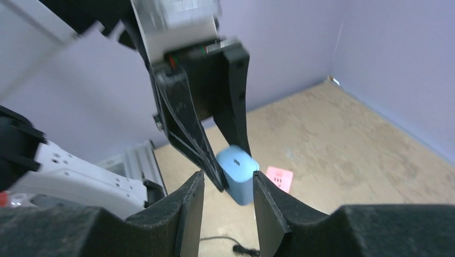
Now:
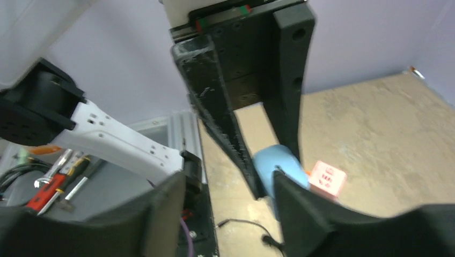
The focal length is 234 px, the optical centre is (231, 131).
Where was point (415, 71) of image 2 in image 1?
[333, 79]
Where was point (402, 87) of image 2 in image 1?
[326, 93]
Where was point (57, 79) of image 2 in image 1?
moved
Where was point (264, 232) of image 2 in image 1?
[234, 242]
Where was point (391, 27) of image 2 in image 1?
[306, 47]
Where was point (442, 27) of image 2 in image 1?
[342, 44]
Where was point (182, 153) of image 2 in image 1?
[144, 182]
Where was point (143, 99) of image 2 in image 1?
[94, 140]
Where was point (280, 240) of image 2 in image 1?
[249, 246]
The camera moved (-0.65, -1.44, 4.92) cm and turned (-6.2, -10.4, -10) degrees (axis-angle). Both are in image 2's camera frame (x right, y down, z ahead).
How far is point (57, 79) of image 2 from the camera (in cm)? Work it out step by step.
In image 1: it moved, so can't triangulate
Estimated depth ≈ 29.3 cm
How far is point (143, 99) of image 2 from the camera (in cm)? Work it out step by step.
In image 1: (94, 140)
Lens distortion: small
Corrected for the turn = (94, 140) rotated by (6.2, 10.4, 10) degrees = (148, 96)
Disparity in x = 148 − 143 = 5 px, too small to triangulate
Estimated depth ≈ 66.4 cm
